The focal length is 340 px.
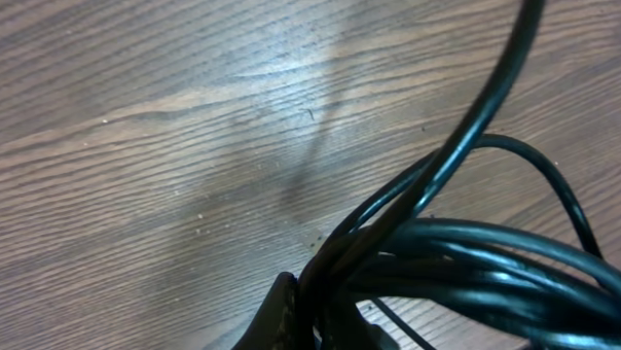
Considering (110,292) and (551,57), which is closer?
(110,292)

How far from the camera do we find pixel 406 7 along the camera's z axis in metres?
0.243

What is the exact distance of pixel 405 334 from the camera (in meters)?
0.269

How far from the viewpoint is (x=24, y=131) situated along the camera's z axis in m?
0.214

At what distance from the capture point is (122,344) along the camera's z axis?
235 mm

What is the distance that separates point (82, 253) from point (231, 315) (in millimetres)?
110

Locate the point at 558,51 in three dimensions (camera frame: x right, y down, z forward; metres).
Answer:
(0.201, -0.100, 0.265)

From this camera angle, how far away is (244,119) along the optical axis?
234 mm

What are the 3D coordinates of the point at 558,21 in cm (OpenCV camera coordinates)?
(20.0, -12.4, 26.2)

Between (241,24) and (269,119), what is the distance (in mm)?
67

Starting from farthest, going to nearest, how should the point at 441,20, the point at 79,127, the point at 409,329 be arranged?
the point at 409,329
the point at 441,20
the point at 79,127

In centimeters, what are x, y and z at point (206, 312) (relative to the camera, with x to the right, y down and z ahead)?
(-7.5, 9.9, 24.2)

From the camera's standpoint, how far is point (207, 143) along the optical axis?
9.10 inches

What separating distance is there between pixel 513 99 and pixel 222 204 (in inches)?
9.45

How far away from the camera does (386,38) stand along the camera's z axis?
243 mm

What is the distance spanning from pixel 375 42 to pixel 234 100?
0.110m

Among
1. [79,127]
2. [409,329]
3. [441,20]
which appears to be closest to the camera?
[79,127]

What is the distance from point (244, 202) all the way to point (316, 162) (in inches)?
2.32

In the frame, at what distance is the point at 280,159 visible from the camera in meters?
0.240

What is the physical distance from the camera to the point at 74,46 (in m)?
0.214

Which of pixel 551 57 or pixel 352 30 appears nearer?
pixel 352 30

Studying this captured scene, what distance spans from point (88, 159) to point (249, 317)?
0.512ft

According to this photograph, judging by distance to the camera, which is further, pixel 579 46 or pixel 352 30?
pixel 579 46
